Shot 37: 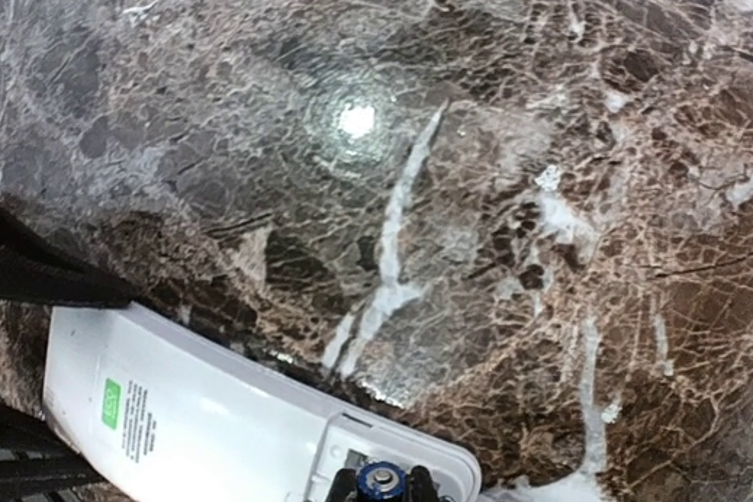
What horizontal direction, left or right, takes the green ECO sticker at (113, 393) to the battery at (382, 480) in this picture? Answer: Right.
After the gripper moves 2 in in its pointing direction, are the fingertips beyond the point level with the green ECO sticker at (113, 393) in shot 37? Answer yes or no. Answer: Yes.
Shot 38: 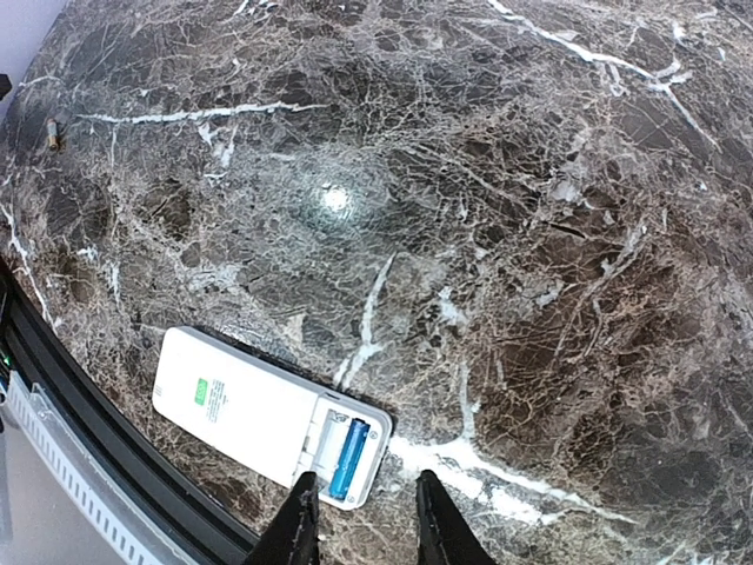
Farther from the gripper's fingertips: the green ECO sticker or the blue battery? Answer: The green ECO sticker.
